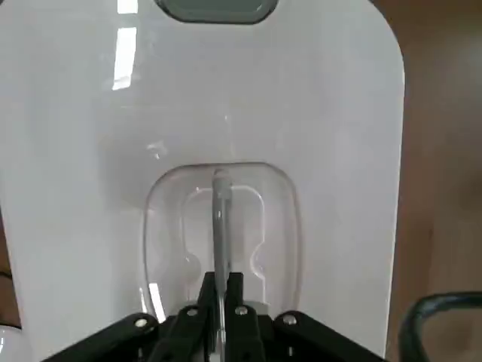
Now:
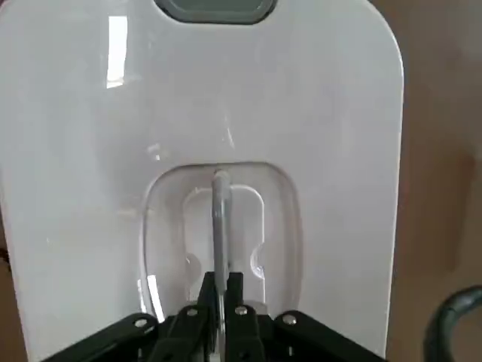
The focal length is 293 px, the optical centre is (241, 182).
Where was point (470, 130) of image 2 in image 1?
[430, 207]
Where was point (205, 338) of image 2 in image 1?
on the gripper
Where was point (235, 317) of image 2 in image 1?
on the gripper
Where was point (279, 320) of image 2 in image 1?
on the gripper
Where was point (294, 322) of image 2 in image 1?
on the gripper
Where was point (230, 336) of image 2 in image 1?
on the gripper
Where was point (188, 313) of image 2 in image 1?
on the gripper
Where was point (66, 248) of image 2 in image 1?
hidden
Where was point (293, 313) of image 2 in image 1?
on the gripper
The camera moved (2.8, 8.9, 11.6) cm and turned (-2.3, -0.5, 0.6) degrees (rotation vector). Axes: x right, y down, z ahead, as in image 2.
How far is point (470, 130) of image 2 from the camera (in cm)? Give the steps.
Same point in image 1: (430, 207)
Lens distortion: small
Corrected for the turn = (430, 207) rotated by (2.3, 0.5, -0.6) degrees = (433, 193)
Disparity in y = 193 − 130 = 63 px
Pixels from centre = 193 − 182 = 11 px
Depth = (focal length × move down − pixels from centre × move ahead) ÷ disparity = (293 × 8.9 − 11 × 11.6) ÷ 63 = (2607.7 − 127.6) ÷ 63 = 2480.1 ÷ 63 = 39.4 cm
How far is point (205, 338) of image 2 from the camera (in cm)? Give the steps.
Same point in image 1: it moves with the camera, so can't triangulate
Depth by eye ≈ 10.8 cm
